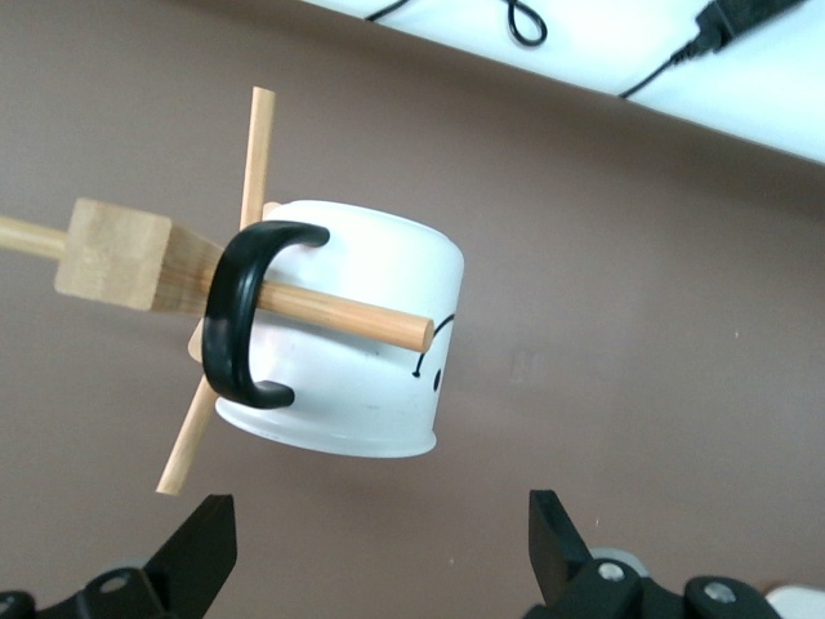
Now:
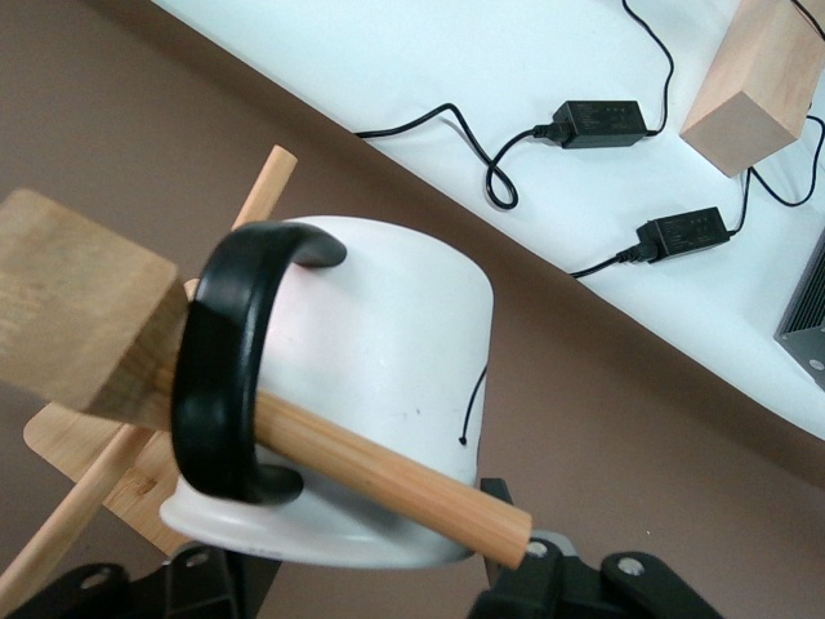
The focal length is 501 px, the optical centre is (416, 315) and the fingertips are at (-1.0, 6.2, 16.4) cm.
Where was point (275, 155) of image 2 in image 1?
[257, 96]
